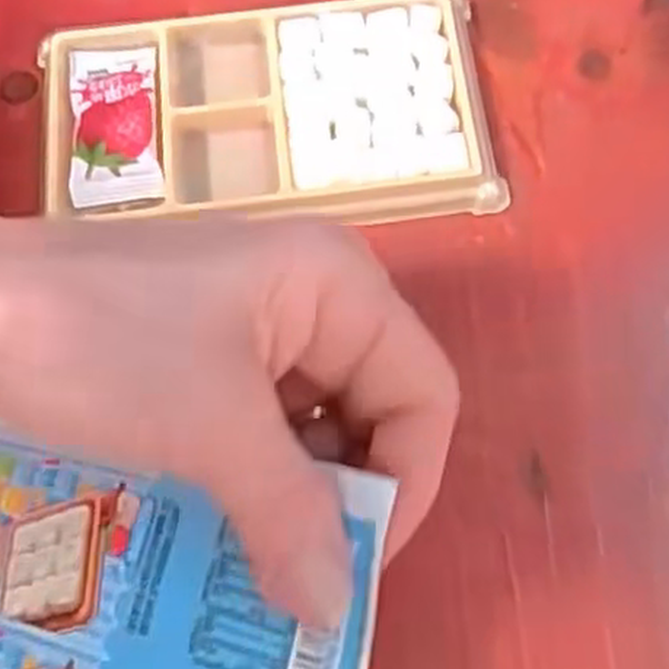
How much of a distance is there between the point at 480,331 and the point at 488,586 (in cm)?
6.8

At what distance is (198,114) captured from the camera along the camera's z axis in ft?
0.915

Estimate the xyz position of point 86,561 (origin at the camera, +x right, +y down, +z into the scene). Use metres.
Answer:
(-0.056, 0.052, 0.222)

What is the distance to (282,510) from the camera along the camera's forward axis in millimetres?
191

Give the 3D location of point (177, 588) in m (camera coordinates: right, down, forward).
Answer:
(-0.034, 0.056, 0.214)

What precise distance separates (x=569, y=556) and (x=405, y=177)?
114 mm

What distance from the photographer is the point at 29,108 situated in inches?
11.62

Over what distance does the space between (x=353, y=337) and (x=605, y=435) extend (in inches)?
3.60

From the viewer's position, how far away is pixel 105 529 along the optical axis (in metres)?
0.222

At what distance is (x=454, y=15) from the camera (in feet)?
0.948

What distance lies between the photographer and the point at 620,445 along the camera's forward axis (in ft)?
0.805

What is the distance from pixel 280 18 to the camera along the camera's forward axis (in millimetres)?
283

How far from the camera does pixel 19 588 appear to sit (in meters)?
0.227

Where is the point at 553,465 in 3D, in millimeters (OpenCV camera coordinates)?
(58, 34, 246)

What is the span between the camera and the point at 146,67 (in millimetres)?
288
